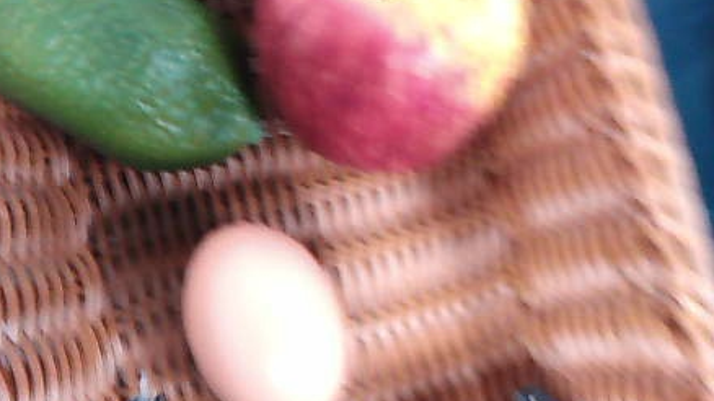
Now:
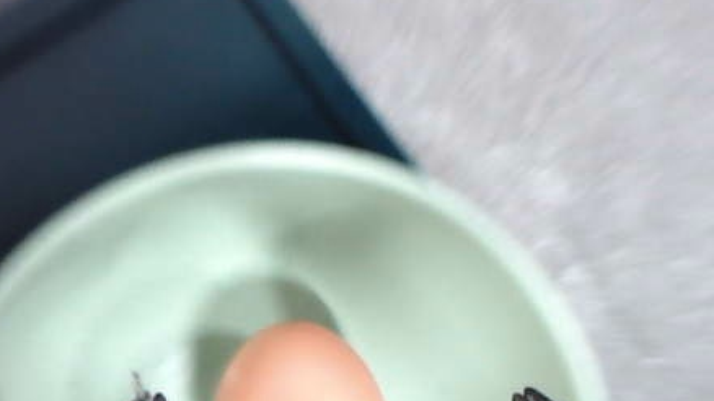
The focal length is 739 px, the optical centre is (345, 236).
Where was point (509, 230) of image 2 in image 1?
out of view
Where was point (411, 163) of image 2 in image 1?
out of view
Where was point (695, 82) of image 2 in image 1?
out of view
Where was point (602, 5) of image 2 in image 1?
out of view
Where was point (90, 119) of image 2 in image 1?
out of view
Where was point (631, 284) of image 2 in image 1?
out of view
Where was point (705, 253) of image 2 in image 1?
out of view
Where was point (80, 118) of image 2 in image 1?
out of view
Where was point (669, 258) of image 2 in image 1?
out of view
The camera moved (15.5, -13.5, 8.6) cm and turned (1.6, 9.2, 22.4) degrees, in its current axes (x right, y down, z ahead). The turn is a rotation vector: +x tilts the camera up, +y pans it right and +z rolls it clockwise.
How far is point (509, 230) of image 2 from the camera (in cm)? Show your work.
Match in image 1: out of view, so can't triangulate
Depth ≈ 22.8 cm
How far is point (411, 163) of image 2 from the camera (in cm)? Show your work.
Match in image 1: out of view, so can't triangulate
Depth ≈ 21.8 cm
